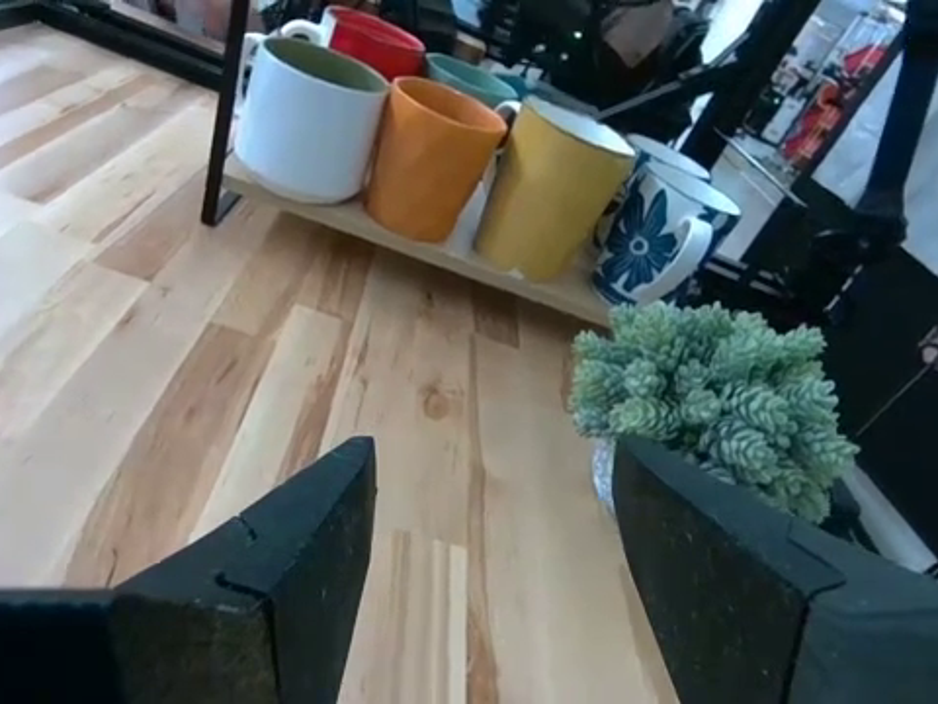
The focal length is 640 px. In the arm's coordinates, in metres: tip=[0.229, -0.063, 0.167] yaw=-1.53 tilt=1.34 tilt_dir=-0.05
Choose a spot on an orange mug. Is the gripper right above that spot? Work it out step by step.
Orange mug: pixel (438, 135)
Going straight down, the gripper lands: below the picture
Gap right in the picture: about 0.000 m
Gap up in the picture: about 0.362 m
Picture right, in the arm's axes = (cos(yaw), sin(yaw)) = (cos(-1.53), sin(-1.53)) = (0.041, -0.999)
Picture up, in the arm's axes = (-sin(yaw), cos(yaw)) = (0.999, 0.041)
Move = gap right * picture right + gap up * picture up = 0.000 * (0.041, -0.999) + 0.362 * (0.999, 0.041) = (0.362, 0.015) m
New position = tip + move = (0.229, -0.063) + (0.362, 0.015) = (0.591, -0.048) m
Distance to move = sqrt(0.362^2 + 0.015^2) = 0.362 m
Lined up (within 0.02 m)? 0.362 >= 0.02, so no
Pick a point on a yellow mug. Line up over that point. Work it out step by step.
Yellow mug: pixel (565, 163)
Going straight down, the gripper lands: below the picture
Gap right in the picture: about 0.089 m
Gap up in the picture: about 0.364 m
Picture right, in the arm's axes = (cos(yaw), sin(yaw)) = (cos(-1.53), sin(-1.53)) = (0.041, -0.999)
Picture up, in the arm's axes = (-sin(yaw), cos(yaw)) = (0.999, 0.041)
Move = gap right * picture right + gap up * picture up = 0.089 * (0.041, -0.999) + 0.364 * (0.999, 0.041) = (0.367, -0.074) m
New position = tip + move = (0.229, -0.063) + (0.367, -0.074) = (0.596, -0.137) m
Distance to move = sqrt(0.367^2 + (-0.074)^2) = 0.374 m
Already lined up (within 0.02 m)? 0.374 >= 0.02, so no
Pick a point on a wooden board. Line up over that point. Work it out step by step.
Wooden board: pixel (565, 294)
Going straight down, the gripper lands: below the picture
Gap right in the picture: about 0.141 m
Gap up in the picture: about 0.377 m
Picture right, in the arm's axes = (cos(yaw), sin(yaw)) = (cos(-1.53), sin(-1.53)) = (0.041, -0.999)
Picture up, in the arm's axes = (-sin(yaw), cos(yaw)) = (0.999, 0.041)
Move = gap right * picture right + gap up * picture up = 0.141 * (0.041, -0.999) + 0.377 * (0.999, 0.041) = (0.382, -0.125) m
New position = tip + move = (0.229, -0.063) + (0.382, -0.125) = (0.611, -0.188) m
Distance to move = sqrt(0.382^2 + (-0.125)^2) = 0.402 m
Already lined up (within 0.02 m)? 0.402 >= 0.02, so no
